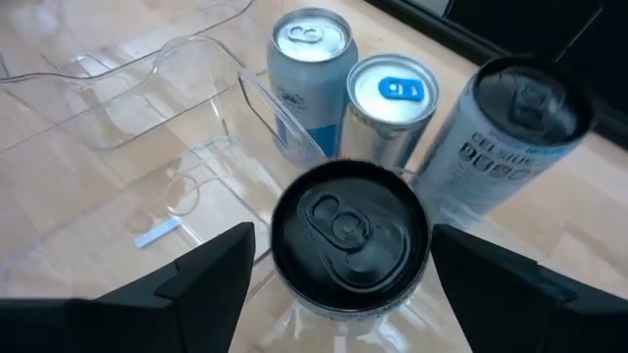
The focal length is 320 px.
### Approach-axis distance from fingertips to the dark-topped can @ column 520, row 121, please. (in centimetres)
about 4.5 cm

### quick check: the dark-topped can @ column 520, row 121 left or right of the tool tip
right

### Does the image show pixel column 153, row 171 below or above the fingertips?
above

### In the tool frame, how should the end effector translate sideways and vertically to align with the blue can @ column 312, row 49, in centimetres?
1.2 cm to the left, 6.2 cm up

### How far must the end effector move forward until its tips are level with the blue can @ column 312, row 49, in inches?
about 5.0 in

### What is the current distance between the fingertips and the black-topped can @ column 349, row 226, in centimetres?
about 0.6 cm

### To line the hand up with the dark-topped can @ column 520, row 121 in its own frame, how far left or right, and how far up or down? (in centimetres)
8.1 cm to the right, 3.0 cm up

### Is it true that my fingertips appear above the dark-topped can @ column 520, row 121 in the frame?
no

